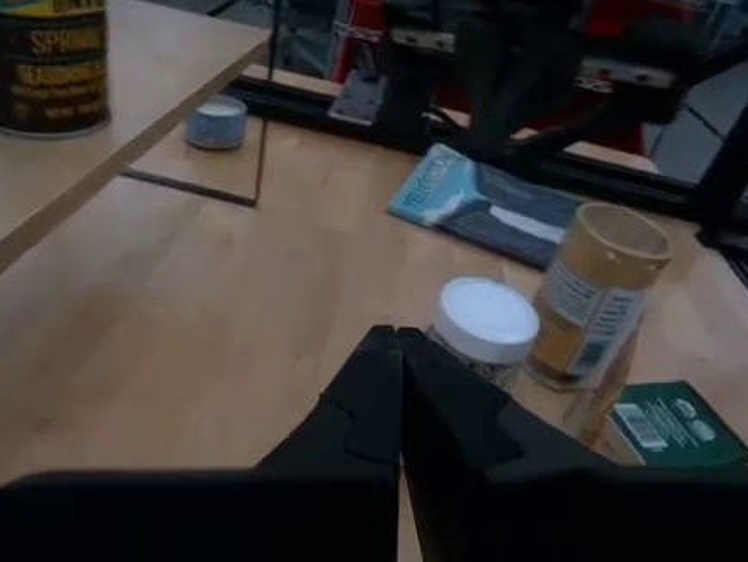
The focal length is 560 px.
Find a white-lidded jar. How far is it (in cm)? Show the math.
Position in the image: (485, 326)
Edge pixels: (440, 295), (528, 352)
Size in the image = √((528 − 440)² + (352 − 295)²) = 105 px
Actual size ≈ 4.4 cm
Distance = focal length × actual size ÷ size in the image = 560 × 4.4 ÷ 105 = 23.5 cm
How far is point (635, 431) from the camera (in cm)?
30.8
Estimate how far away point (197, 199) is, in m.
0.472
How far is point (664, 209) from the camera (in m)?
0.629
